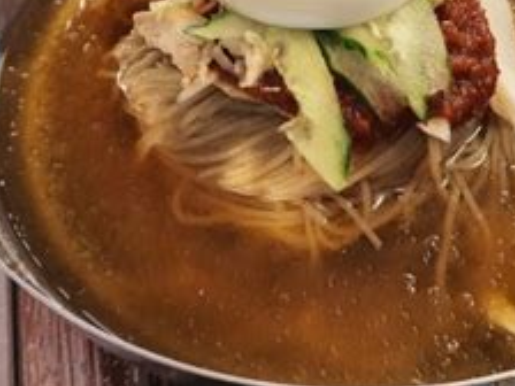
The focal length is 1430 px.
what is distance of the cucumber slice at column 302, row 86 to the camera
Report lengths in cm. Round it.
35 cm or so.
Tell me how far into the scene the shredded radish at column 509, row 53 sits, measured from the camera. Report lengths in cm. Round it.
Somewhere near 39 cm.
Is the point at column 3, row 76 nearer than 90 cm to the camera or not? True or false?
True
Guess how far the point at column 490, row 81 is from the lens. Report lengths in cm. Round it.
38 cm or so.
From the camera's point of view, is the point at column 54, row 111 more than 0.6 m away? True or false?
False
